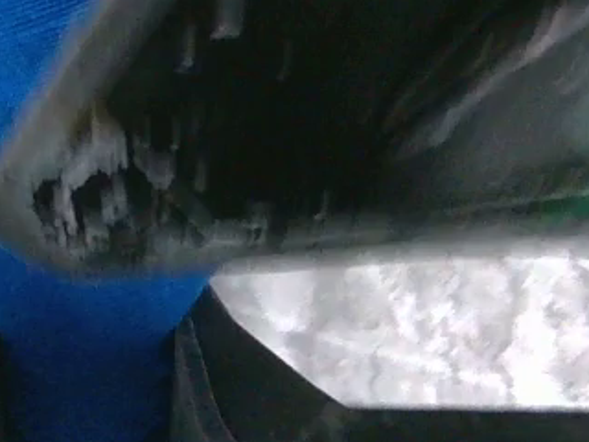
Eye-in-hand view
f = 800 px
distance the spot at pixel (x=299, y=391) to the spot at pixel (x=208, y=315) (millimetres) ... 27
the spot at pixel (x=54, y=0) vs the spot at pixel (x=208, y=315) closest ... spot at pixel (x=54, y=0)
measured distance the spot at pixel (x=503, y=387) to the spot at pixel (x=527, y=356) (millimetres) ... 9
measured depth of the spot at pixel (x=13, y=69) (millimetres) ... 85
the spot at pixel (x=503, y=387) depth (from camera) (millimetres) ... 195
